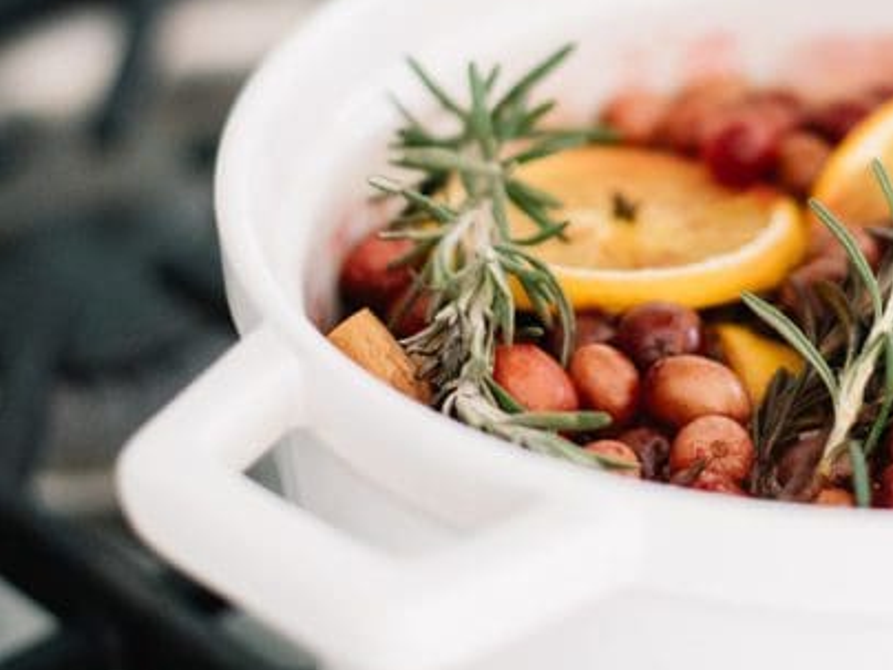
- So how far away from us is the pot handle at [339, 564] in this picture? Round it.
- 61 cm
